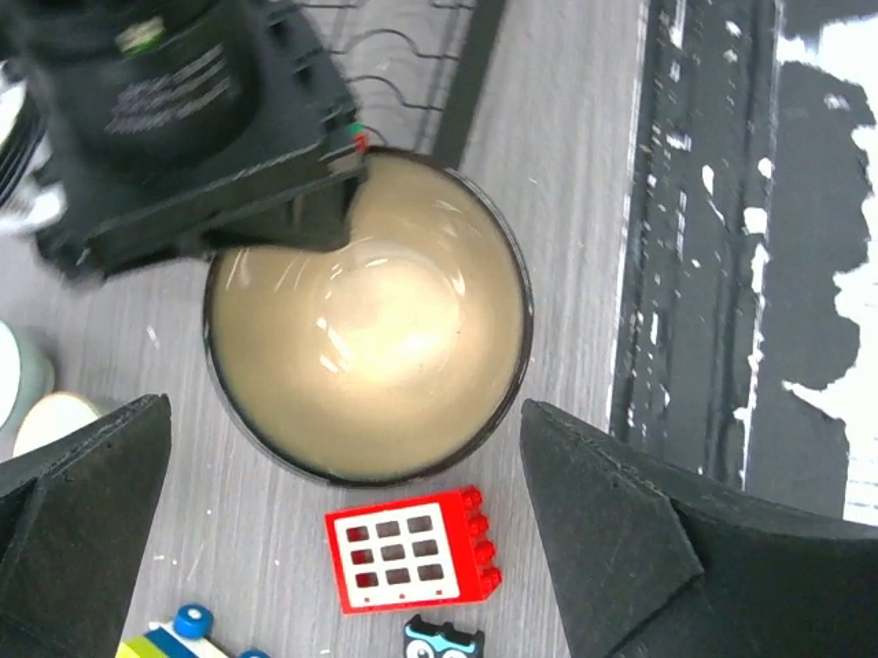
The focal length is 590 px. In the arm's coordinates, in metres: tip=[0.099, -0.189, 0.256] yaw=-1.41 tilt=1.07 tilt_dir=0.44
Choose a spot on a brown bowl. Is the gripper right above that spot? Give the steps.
Brown bowl: at (368, 336)
Spot straight below the gripper: (450, 406)
Offset right in the picture: about -0.042 m
Offset up in the picture: about 0.031 m
Picture right, in the arm's axes = (cos(yaw), sin(yaw)) = (cos(-1.41), sin(-1.41)) = (0.160, -0.987)
Picture up, in the arm's axes = (-sin(yaw), cos(yaw)) = (0.987, 0.160)
Move = offset right * picture right + offset up * picture up = -0.042 * (0.160, -0.987) + 0.031 * (0.987, 0.160) = (0.024, 0.046) m
New position = tip + move = (0.099, -0.189) + (0.024, 0.046) = (0.123, -0.143) m
Distance to move = sqrt(0.024^2 + 0.046^2) = 0.052 m
Lined up (within 0.02 m)? 0.052 >= 0.02, so no
